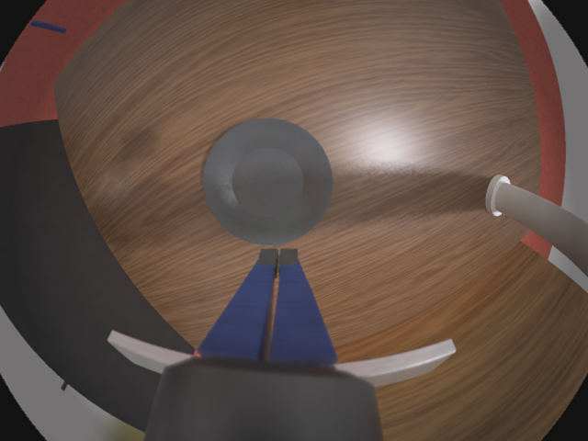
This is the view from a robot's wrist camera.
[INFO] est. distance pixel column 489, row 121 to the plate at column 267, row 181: 43.8 cm
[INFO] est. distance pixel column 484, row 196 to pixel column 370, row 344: 47.4 cm
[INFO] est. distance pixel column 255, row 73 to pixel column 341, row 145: 15.0 cm
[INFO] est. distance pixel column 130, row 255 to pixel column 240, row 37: 41.6 cm
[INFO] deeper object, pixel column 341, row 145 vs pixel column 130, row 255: pixel column 130, row 255
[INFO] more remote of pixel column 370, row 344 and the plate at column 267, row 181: pixel column 370, row 344
